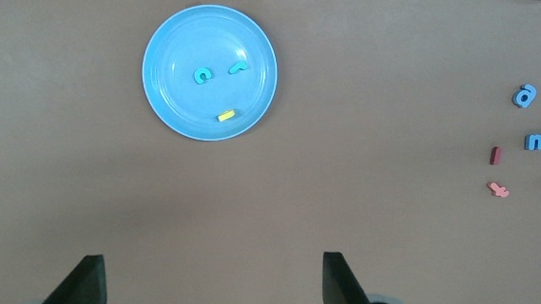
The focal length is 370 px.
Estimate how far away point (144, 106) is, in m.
0.568
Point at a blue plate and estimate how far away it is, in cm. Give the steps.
Position in the image: (212, 42)
Endpoints: (210, 5), (210, 140)
Apparent span = 140 - 5 = 135 px
Physical span ≈ 19.8 cm
Distance from the camera = focal length * physical span / apparent span = 370 * 19.8 / 135 = 54.3 cm
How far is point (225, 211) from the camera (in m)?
0.591
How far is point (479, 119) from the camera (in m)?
0.575
